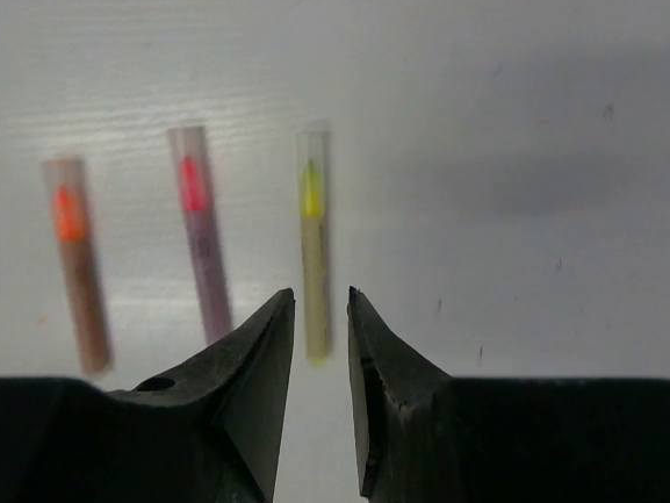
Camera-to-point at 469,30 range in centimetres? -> 18.8 cm
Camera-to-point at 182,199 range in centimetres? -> 21.2 cm
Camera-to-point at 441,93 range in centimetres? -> 19.6 cm
